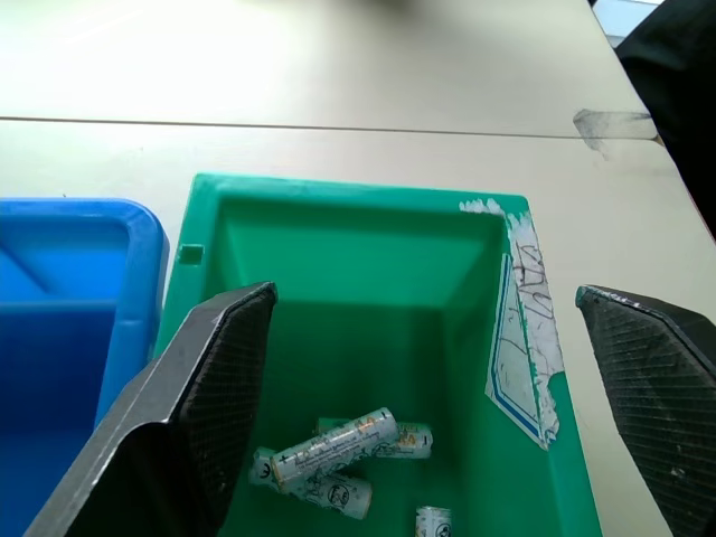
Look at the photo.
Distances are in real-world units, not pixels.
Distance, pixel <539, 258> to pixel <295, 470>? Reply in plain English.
Best guess: 4.6 inches.
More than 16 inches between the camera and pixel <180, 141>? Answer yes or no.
no
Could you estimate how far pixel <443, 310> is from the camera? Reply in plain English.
Looks like 8.4 inches.
